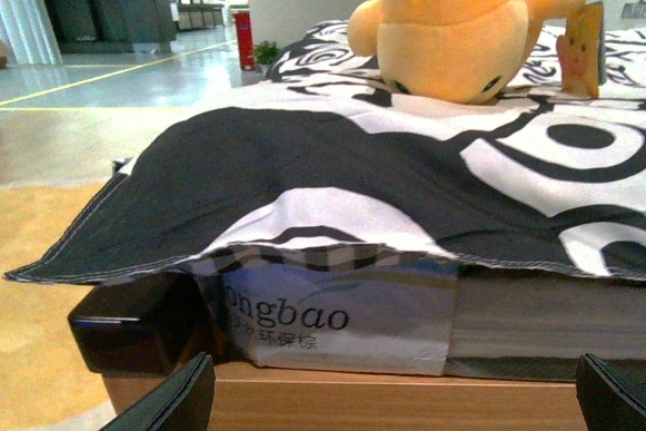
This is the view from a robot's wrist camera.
Point to a quilt, then give the depth in mm. Answer: (333,154), 209 mm
